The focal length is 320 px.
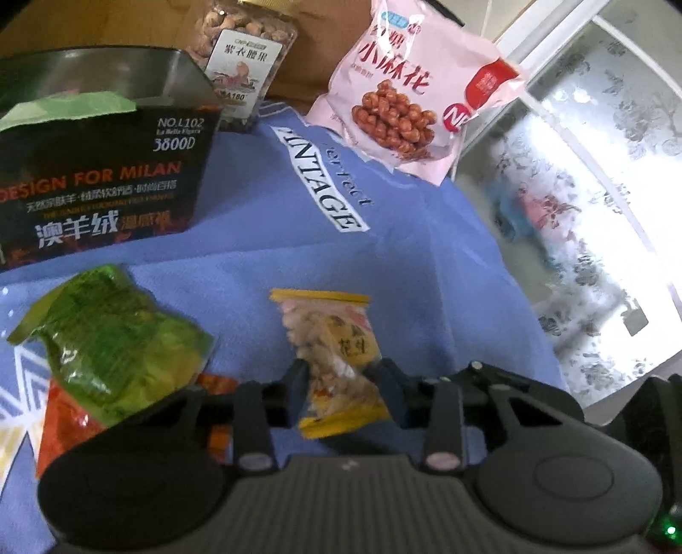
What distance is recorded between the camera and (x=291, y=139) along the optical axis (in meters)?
0.30

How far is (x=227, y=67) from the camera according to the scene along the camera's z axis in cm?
21.1

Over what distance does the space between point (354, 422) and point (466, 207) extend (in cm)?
39.8

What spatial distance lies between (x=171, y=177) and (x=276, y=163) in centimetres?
14.6

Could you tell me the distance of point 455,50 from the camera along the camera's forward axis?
28.0cm

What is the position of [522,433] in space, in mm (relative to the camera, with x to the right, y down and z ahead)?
(44, 35, 66)

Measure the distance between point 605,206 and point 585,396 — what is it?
0.36 metres

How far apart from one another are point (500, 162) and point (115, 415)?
26.30 inches

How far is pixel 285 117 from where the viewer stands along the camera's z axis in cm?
32.8

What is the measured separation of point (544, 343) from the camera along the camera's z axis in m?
0.39

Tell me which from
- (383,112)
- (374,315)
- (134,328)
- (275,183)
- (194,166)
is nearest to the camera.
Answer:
(134,328)

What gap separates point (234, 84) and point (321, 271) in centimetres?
19.5

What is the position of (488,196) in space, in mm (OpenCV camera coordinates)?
(281, -197, 579)

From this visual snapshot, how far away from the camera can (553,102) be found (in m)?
0.43

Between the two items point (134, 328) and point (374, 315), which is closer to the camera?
point (134, 328)

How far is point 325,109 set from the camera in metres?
0.38

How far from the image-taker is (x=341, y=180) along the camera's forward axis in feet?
1.00

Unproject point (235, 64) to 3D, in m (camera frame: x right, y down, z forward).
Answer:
(-0.100, -0.201, 0.212)

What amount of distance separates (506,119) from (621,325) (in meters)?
0.45

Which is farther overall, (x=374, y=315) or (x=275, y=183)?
(x=275, y=183)

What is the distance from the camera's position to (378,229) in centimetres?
27.8

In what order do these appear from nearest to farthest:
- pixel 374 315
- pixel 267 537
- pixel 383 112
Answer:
pixel 267 537 → pixel 374 315 → pixel 383 112

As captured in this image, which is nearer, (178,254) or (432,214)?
(178,254)
